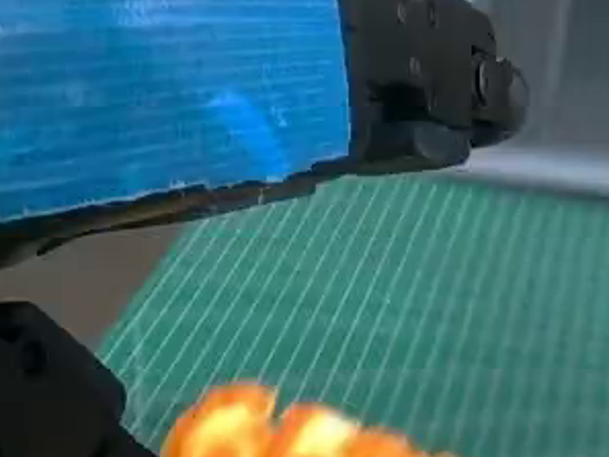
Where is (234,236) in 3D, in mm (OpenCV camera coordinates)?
(-35, 5, 413)

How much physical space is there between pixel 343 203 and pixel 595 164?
3.611 ft

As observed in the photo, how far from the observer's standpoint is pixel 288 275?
0.387 metres

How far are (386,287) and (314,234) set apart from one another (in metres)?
0.053

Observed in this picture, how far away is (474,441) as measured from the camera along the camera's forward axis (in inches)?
11.98

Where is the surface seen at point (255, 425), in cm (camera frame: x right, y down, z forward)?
(-1.6, 6.6, 26.7)

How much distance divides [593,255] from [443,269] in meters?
0.074

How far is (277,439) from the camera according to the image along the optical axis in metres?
0.262

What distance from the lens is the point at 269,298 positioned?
1.234ft

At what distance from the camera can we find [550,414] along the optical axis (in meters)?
0.312

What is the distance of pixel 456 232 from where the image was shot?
0.402m

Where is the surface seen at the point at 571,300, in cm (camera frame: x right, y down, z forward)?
(12.2, 3.3, 36.1)

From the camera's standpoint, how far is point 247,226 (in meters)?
0.419

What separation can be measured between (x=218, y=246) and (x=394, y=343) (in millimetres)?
109

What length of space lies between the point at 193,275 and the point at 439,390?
0.441 feet

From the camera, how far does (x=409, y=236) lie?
0.403 meters

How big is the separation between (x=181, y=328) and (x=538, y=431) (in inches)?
6.38

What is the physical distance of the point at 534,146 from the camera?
1.466 metres
